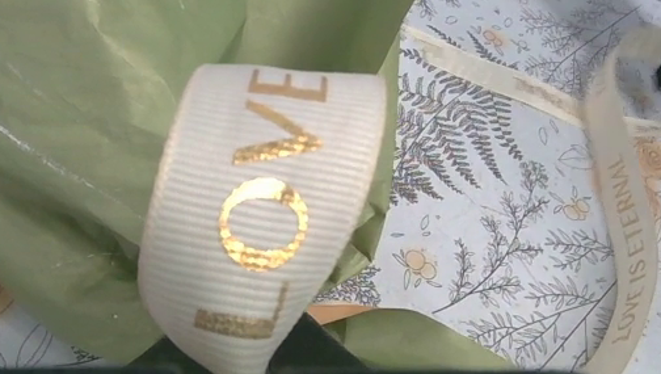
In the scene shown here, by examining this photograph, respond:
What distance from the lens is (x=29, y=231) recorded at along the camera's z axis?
14.7cm

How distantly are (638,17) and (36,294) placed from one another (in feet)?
1.495

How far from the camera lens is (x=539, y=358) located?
26.3 cm

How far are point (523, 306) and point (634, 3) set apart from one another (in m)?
0.300

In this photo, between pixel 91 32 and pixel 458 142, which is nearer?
pixel 91 32

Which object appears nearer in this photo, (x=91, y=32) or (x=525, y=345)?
(x=91, y=32)

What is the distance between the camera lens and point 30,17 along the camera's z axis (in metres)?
0.128

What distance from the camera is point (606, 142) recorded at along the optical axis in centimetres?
35.7

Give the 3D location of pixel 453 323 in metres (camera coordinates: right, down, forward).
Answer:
(0.053, 0.060, 0.256)

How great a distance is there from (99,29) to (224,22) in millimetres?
63

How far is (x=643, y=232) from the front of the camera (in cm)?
32.5

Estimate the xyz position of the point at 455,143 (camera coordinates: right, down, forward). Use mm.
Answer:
(66, -23, 313)

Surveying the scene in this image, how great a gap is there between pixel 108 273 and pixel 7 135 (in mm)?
45

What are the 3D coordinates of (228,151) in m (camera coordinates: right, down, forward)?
(-0.012, -0.004, 0.067)

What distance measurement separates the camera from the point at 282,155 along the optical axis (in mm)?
67

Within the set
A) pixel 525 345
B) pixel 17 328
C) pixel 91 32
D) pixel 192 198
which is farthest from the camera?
pixel 525 345

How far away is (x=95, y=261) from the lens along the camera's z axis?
0.150 m

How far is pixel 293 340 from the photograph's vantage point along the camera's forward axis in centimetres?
8.9

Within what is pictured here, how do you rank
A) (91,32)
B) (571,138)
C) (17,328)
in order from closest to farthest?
(91,32) < (17,328) < (571,138)

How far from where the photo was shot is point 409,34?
1.133 ft

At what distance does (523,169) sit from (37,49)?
261mm

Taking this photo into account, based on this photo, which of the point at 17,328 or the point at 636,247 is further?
the point at 636,247
